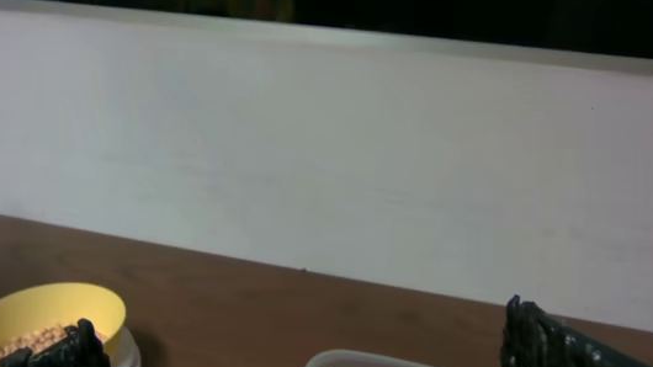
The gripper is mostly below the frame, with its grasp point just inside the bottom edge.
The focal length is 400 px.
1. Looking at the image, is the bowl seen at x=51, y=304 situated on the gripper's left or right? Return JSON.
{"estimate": "left"}
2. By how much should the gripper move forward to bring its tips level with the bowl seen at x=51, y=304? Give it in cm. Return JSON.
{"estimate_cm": 23.7}
